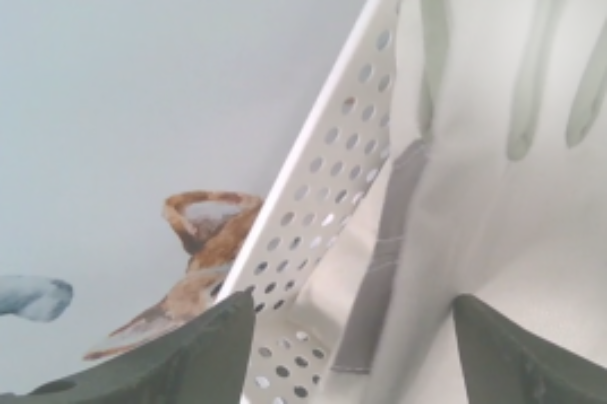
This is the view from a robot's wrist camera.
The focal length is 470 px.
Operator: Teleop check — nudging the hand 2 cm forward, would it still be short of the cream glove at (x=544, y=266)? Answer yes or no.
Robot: yes
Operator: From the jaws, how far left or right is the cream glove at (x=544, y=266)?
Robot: Close to 7.5 cm right.
